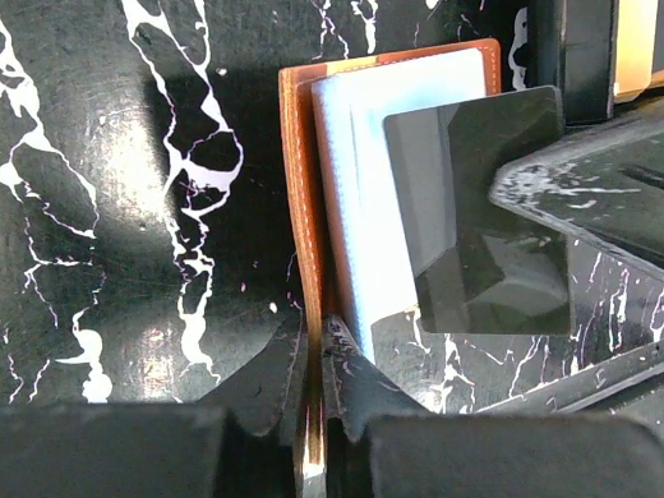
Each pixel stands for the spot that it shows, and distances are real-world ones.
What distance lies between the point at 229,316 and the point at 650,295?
31.5 cm

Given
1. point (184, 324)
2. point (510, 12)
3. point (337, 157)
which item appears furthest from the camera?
point (510, 12)

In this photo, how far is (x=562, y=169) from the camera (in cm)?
14.5

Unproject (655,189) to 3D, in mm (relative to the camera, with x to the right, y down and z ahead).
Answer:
(88, -16, 137)

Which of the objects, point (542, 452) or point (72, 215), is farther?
point (72, 215)

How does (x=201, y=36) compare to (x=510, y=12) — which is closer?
(x=201, y=36)

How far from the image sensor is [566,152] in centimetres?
14.3

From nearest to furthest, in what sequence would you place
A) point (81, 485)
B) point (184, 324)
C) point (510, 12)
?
point (81, 485) < point (184, 324) < point (510, 12)

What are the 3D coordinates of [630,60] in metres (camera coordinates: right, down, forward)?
(0.138, -0.087, 0.233)

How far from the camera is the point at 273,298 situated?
18.4 cm

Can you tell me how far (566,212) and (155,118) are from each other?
12.6 cm

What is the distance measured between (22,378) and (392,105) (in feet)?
0.452

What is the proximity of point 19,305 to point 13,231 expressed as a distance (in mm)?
21

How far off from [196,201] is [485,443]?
0.459ft

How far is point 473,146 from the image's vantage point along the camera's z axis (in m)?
0.162

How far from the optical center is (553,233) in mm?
164

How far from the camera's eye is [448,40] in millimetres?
204

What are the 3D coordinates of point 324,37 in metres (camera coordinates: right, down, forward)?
(-0.003, -0.073, 0.173)

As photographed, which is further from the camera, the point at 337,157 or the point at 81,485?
the point at 337,157

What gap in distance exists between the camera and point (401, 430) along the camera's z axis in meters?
0.040

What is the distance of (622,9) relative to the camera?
0.732 ft

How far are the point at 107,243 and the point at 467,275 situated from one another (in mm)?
119

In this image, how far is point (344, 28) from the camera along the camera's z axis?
0.176m
